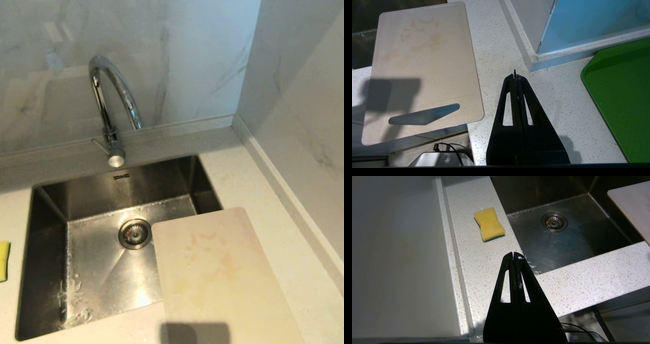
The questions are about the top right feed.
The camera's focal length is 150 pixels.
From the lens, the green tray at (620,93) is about 34.2 centimeters away.
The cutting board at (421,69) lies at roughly 35.5 centimeters from the camera.
